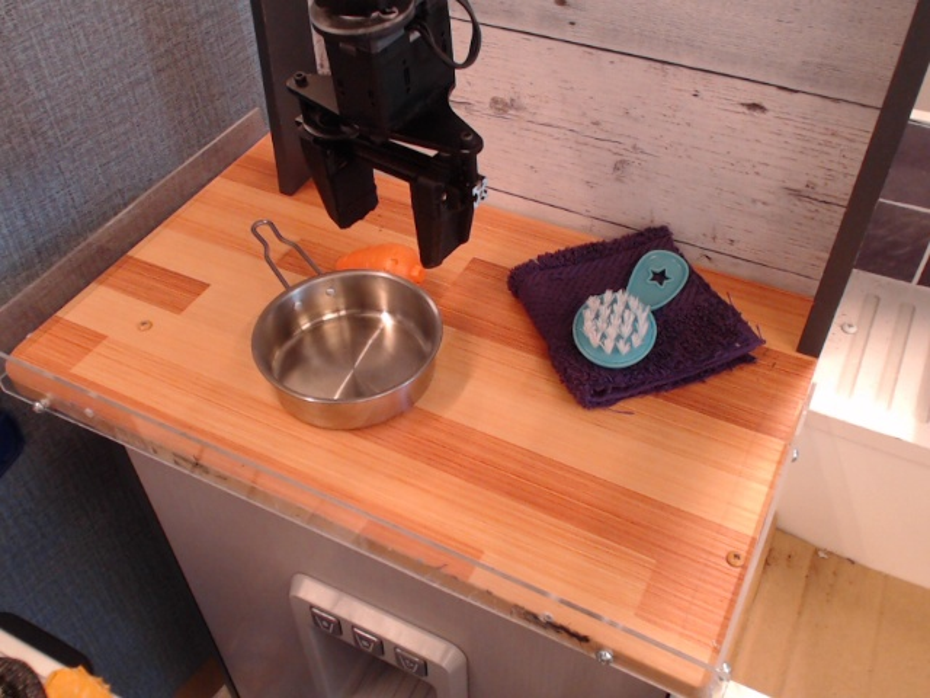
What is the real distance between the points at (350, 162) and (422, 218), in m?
0.061
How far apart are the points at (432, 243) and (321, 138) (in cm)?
6.8
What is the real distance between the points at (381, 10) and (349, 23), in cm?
1.3
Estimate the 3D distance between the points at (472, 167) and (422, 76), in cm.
4.3
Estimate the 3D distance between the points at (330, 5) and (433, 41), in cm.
4.7
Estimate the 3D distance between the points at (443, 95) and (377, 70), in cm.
4.2
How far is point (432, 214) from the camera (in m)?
0.363
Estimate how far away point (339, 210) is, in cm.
41.2
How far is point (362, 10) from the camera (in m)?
0.322
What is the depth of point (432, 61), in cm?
35.7
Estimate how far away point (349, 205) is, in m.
0.417
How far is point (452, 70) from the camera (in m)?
0.371
